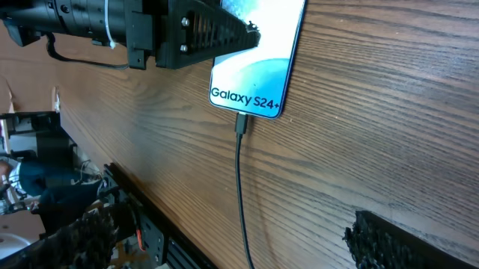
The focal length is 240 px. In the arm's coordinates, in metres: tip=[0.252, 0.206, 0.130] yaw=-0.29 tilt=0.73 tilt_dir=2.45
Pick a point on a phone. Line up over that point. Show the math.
Phone: at (251, 71)
Where the gripper would land: (347, 154)
Error right in the picture ≈ -0.090 m
Error up in the picture ≈ 0.071 m
Picture right, in the arm's axes = (cos(yaw), sin(yaw)) = (cos(-0.29), sin(-0.29)) = (0.958, -0.286)
Picture up, in the arm's axes = (-sin(yaw), cos(yaw)) = (0.286, 0.958)
Move = error right * picture right + error up * picture up = -0.090 * (0.958, -0.286) + 0.071 * (0.286, 0.958) = (-0.066, 0.094) m
New position = tip + move = (0.252, 0.206) + (-0.066, 0.094) = (0.186, 0.300) m
Distance to move = sqrt((-0.066)^2 + 0.094^2) = 0.115 m
Lined up already (within 0.02 m)? 0.115 >= 0.02, so no
